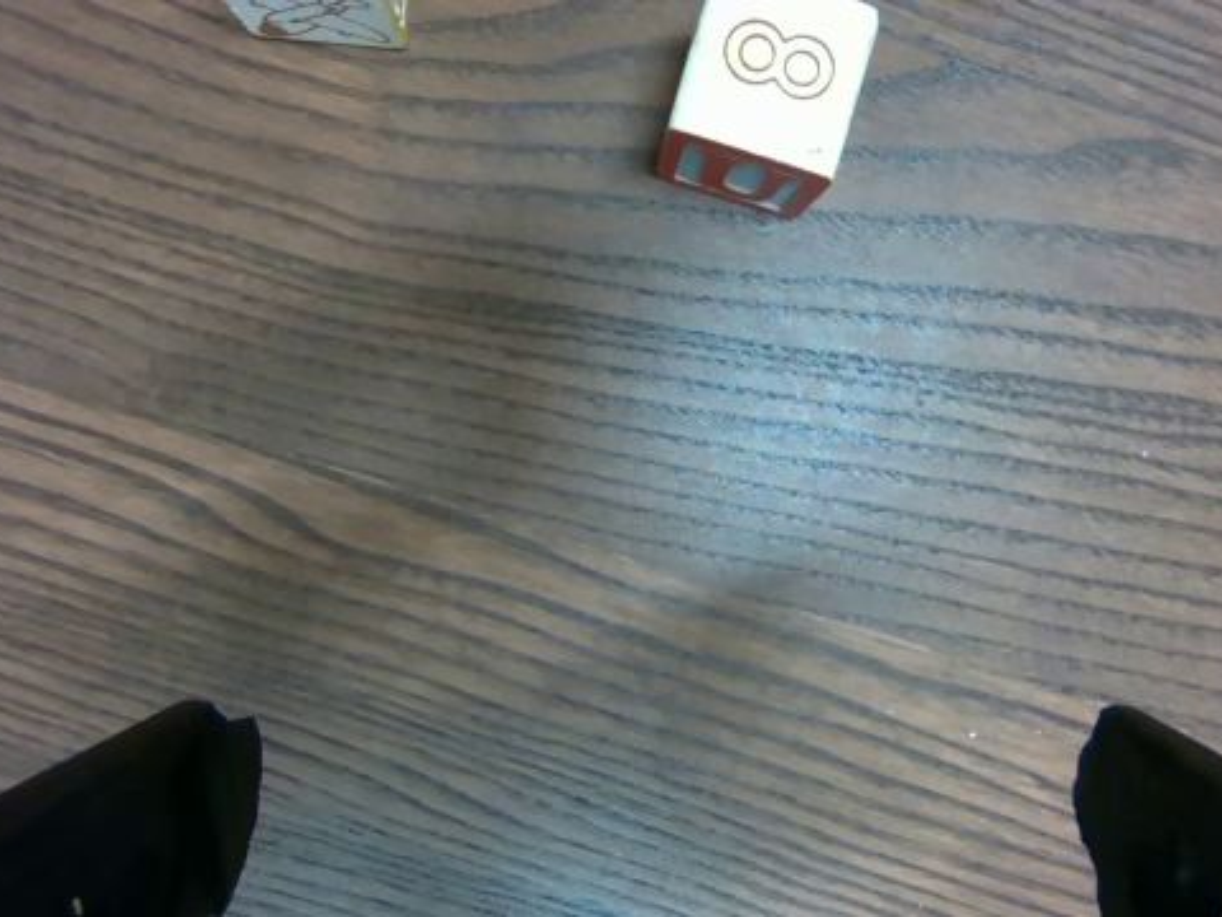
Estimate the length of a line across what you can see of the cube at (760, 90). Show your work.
Real size ≈ 2.9 cm
Edges: (687, 68), (852, 119)
Size in the image = √((852 - 687)² + (119 - 68)²) = 173 px
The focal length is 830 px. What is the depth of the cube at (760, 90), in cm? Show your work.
Depth = focal length × real size / size in the image = 830 × 2.9 / 173 = 13.9 cm
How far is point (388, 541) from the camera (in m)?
0.17
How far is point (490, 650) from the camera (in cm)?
17.1
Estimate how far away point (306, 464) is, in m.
0.17
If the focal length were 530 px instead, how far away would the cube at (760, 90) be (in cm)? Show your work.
Depth = focal length × real size / size in the image = 530 × 2.9 / 173 = 8.9 cm
